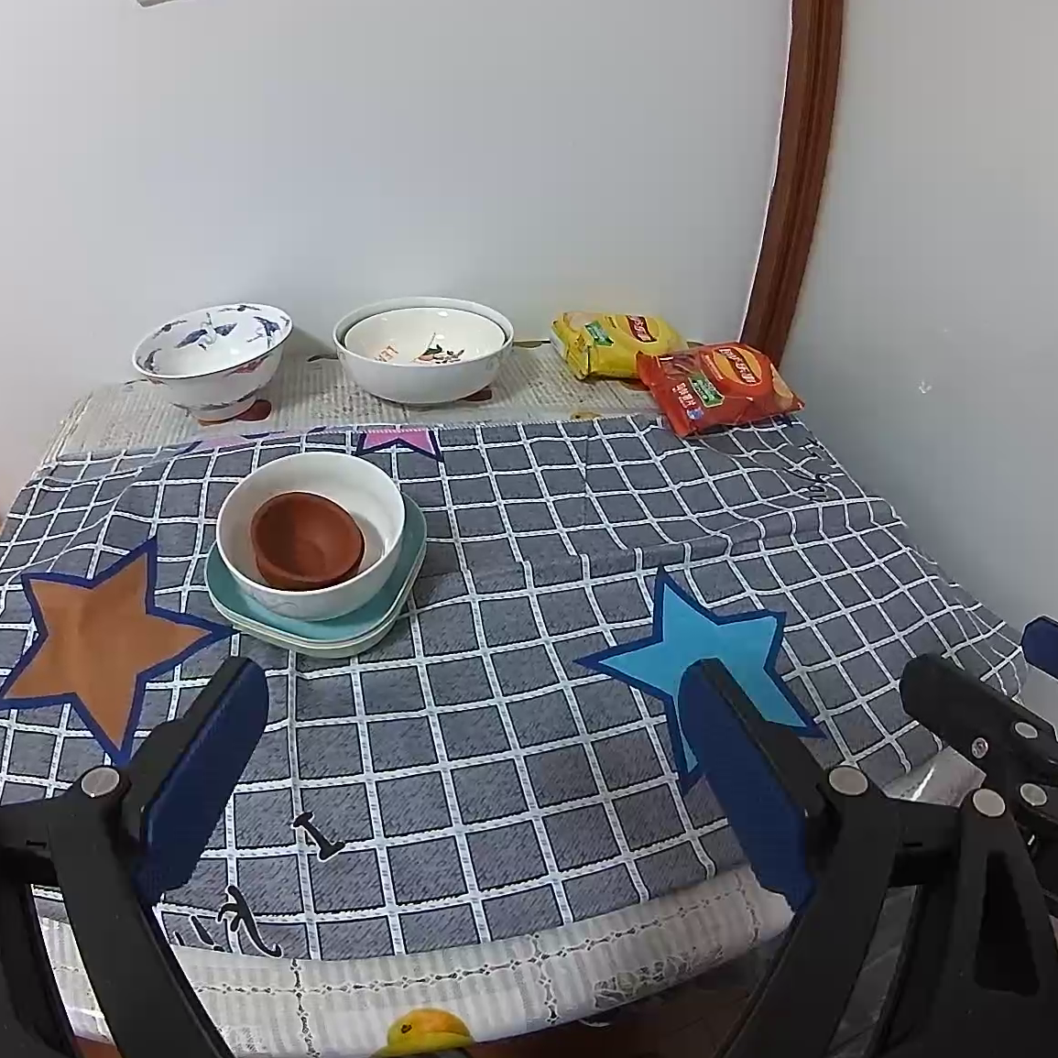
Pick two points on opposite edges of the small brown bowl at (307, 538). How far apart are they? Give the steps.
Physical size ≈ 7.3 cm
Edges: (251, 541), (364, 541)
Apparent size = 364 - 251 = 113 px
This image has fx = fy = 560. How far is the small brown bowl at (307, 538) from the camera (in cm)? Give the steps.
Distance from the camera = focal length * physical size / apparent size = 560 * 7.3 / 113 = 36.2 cm
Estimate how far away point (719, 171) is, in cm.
62.6
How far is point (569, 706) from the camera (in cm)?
33.0
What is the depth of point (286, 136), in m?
0.502
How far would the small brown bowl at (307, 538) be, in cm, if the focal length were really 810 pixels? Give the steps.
Distance from the camera = focal length * physical size / apparent size = 810 * 7.3 / 113 = 52.3 cm
